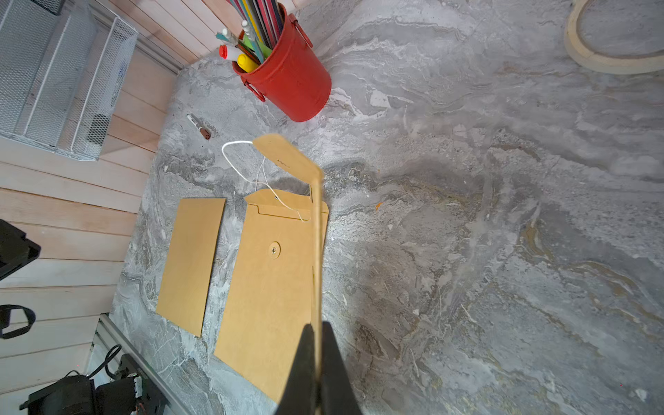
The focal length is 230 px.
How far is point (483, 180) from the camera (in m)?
0.232
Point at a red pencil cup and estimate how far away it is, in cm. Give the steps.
Position in the image: (291, 78)
Endpoints: (272, 53), (320, 109)
Size in pixels = √((320 − 272)² + (109 − 53)²) = 74 px
True size ≈ 10.7 cm
Depth = focal length × true size / size in pixels = 230 × 10.7 / 74 = 33.3 cm
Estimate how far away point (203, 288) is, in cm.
43.3
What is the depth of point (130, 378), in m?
0.456
